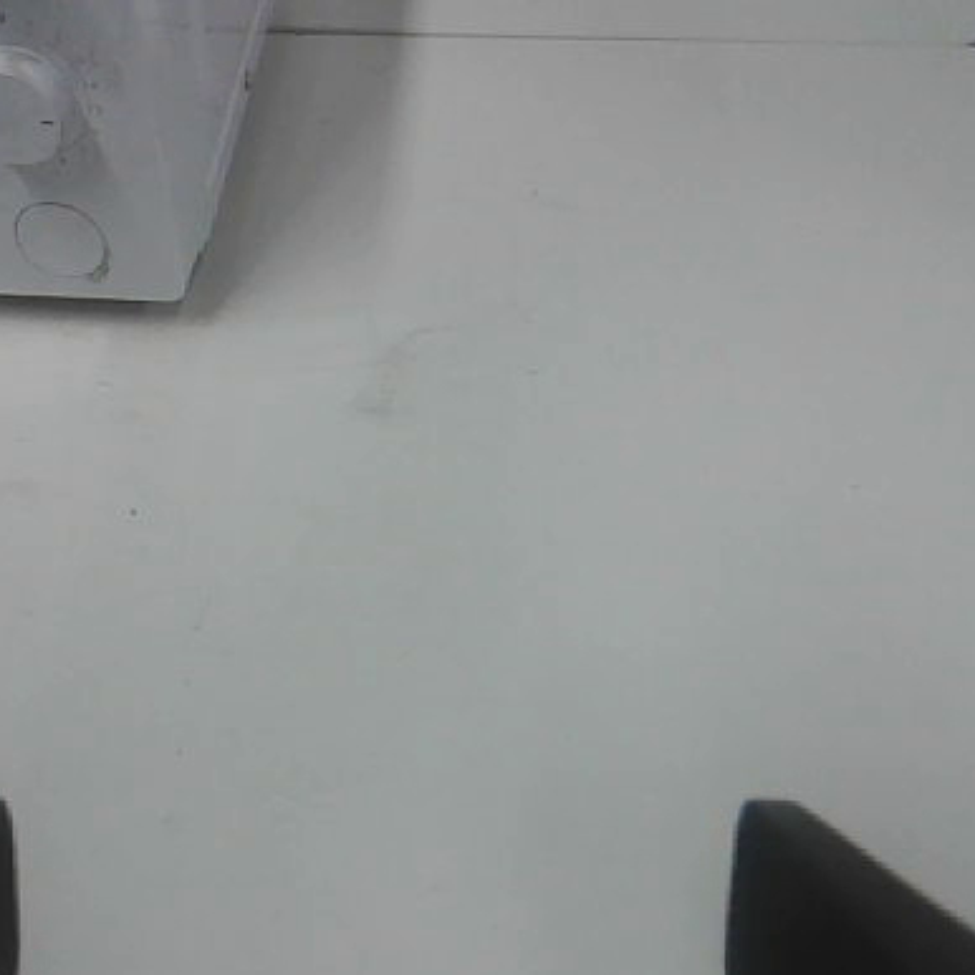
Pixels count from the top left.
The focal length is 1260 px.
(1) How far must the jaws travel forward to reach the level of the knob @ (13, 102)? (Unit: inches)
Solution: 14.2 inches
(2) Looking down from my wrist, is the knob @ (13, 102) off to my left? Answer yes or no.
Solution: yes
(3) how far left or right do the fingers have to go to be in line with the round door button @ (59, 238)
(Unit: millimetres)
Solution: left 116 millimetres
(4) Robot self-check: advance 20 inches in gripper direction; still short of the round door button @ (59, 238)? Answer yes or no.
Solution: no
